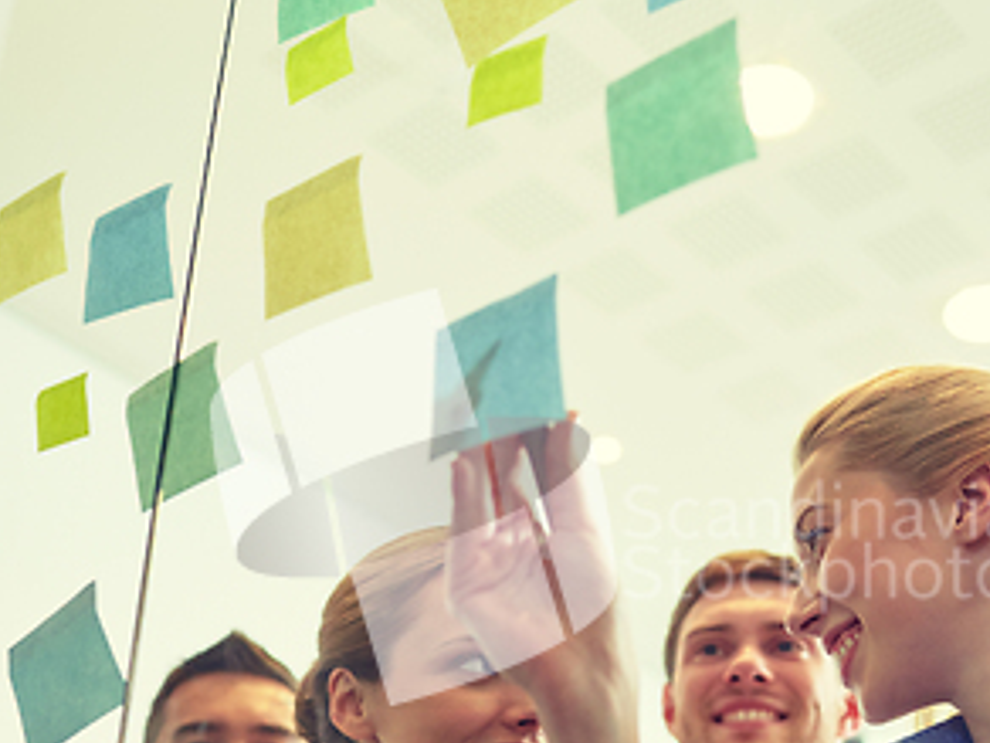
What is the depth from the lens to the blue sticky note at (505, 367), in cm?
99.4
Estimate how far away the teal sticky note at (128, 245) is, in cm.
136.9
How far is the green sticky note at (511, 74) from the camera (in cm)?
114.5
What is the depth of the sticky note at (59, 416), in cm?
135.1
